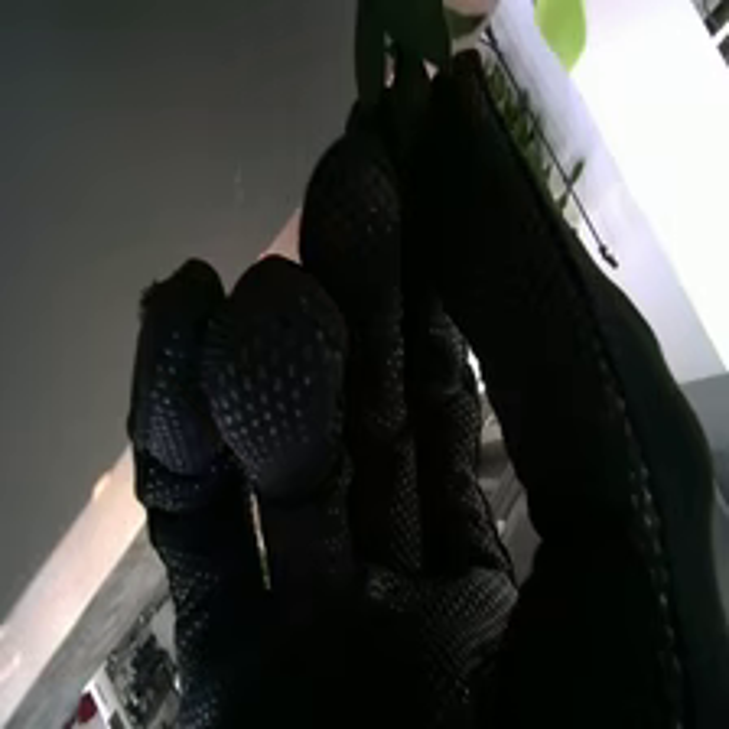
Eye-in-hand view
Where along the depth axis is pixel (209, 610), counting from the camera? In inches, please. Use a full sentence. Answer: From the viewpoint of this photo, pixel (209, 610) is 3.6 in away.
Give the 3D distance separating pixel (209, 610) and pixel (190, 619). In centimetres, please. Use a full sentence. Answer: The distance of pixel (209, 610) from pixel (190, 619) is about 0.5 cm.
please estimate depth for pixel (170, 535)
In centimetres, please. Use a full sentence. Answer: The distance from the camera to pixel (170, 535) is 9.0 cm.
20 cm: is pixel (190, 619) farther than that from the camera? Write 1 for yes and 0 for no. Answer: 0
